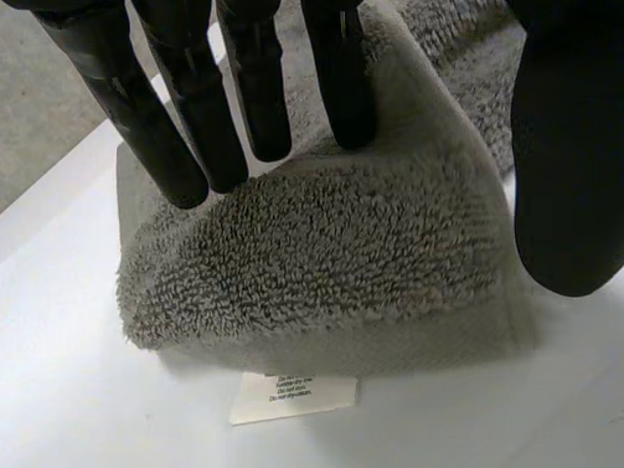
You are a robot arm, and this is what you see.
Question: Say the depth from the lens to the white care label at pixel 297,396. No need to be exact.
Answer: 15 centimetres.

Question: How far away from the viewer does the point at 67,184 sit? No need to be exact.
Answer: 46 centimetres.

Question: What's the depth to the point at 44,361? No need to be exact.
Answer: 25 centimetres.

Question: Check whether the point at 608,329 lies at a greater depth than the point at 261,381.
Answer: Nope.

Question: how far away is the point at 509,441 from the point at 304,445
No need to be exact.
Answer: 6 centimetres.

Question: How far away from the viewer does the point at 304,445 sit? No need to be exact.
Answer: 14 centimetres.

